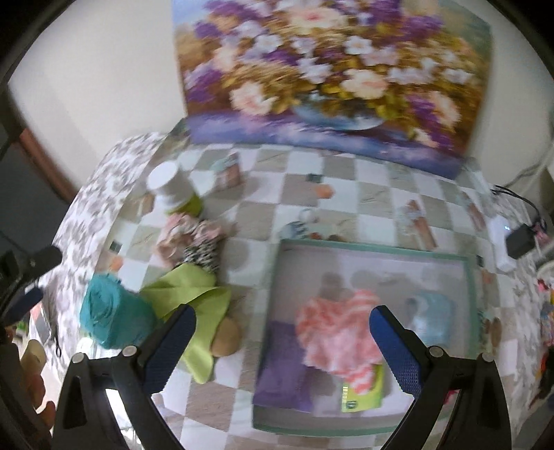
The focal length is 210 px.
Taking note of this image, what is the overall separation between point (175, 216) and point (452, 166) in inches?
20.47

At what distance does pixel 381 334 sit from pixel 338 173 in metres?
0.307

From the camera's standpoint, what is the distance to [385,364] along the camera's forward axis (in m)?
0.207

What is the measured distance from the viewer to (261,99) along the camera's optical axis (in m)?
0.320

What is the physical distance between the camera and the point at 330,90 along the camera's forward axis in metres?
0.284

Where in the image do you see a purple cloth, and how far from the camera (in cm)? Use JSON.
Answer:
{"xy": [282, 367], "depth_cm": 19.8}

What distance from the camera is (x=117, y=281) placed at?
19.3 centimetres

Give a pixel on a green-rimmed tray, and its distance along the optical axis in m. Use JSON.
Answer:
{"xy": [377, 252], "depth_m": 0.258}

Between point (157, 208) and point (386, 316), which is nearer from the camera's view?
point (386, 316)

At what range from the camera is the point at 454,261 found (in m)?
0.241

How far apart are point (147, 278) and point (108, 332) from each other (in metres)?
0.128

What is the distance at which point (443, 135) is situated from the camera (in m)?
0.276

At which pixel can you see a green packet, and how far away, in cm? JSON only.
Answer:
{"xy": [363, 402], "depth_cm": 17.0}

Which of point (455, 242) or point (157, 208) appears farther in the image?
point (157, 208)

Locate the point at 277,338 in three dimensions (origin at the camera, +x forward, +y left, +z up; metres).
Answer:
(0.218, 0.004, -0.103)

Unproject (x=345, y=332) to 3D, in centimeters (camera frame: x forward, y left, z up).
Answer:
(16.8, -5.6, -7.7)

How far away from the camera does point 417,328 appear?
8.32 inches

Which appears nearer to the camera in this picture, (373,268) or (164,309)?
(164,309)

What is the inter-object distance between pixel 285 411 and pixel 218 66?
0.536 m

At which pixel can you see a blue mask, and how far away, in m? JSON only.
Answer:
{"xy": [432, 316], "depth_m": 0.201}

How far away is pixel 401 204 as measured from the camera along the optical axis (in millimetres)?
307

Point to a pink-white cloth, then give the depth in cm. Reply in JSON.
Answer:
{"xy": [338, 333], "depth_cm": 18.2}
